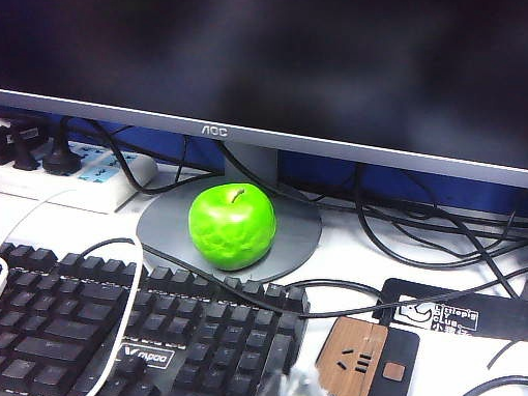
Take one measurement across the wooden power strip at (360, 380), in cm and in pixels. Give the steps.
Actual span ≈ 6.4 cm
Edge pixels: (319, 372), (408, 391)
Apparent span = √((408 - 319)² + (391 - 372)²) = 91 px
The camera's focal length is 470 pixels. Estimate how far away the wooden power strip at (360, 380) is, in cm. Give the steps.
Distance = focal length × actual span / apparent span = 470 × 6.4 / 91 = 33.1 cm
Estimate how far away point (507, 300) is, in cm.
44.7
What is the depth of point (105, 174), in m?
0.547
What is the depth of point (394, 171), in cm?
58.7
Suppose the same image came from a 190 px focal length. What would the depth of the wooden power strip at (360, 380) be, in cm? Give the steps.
Distance = focal length × actual span / apparent span = 190 × 6.4 / 91 = 13.4 cm
